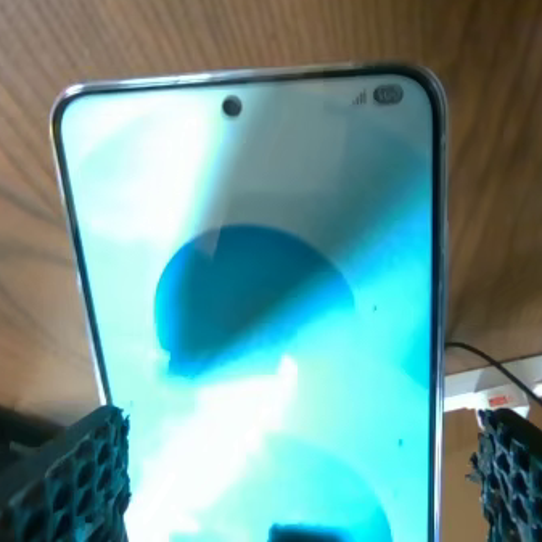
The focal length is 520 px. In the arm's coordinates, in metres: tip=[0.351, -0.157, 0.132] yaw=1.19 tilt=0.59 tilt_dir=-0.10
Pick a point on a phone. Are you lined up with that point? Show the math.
Phone: pixel (258, 253)
Where the gripper would land: (289, 394)
Error right in the image ≈ -0.002 m
Error up in the image ≈ 0.019 m
Image right, in the arm's axes = (cos(yaw), sin(yaw)) = (cos(1.19), sin(1.19)) = (0.372, 0.928)
Image up, in the arm's axes = (-sin(yaw), cos(yaw)) = (-0.928, 0.372)
Move = error right × image right + error up × image up = -0.002 × (0.372, 0.928) + 0.019 × (-0.928, 0.372) = (-0.018, 0.005) m
Goal = tip + move = (0.351, -0.157) + (-0.018, 0.005) = (0.333, -0.152) m
Distance to move = √((-0.018)² + 0.005²) = 0.019 m
Lined up (within 0.02 m)? 0.019 < 0.02, so yes
